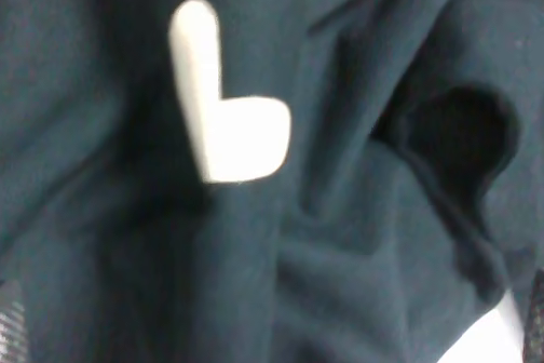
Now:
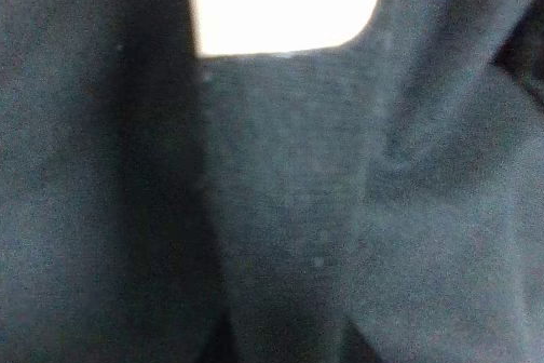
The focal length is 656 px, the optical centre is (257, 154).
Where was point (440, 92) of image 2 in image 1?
[340, 162]
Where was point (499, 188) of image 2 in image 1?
[384, 239]
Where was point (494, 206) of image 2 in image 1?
[380, 254]
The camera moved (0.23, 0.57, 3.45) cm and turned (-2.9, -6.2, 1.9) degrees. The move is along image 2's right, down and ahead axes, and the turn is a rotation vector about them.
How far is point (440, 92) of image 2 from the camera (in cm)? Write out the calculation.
In image 1: (340, 162)
Lens distortion: small
Without the rotation = (340, 162) rotated by (2.9, 6.2, -1.9) degrees = (413, 125)
Shift in y = 125 - 92 = 33 px
Pixels from centre = 125 - 154 = -29 px
Depth = (focal length * move down - pixels from centre * move ahead) / shift = (656 * 0.57 - (-29) * 3.45) / 33 = (373.92 - (-100.05)) / 33 = 473.97 / 33 = 14.4 cm
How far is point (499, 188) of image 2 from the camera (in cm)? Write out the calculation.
In image 1: (384, 239)
Lens distortion: small
Without the rotation = (384, 239) rotated by (2.9, 6.2, -1.9) degrees = (461, 202)
Shift in x = 461 - 499 = -38 px
Pixels from centre = 461 - 257 = 204 px
Depth = (focal length * move right - pixels from centre * move ahead) / shift = (656 * 0.23 - 204 * 3.45) / (-38) = (150.88 - 703.8) / (-38) = -552.92 / (-38) = 14.6 cm
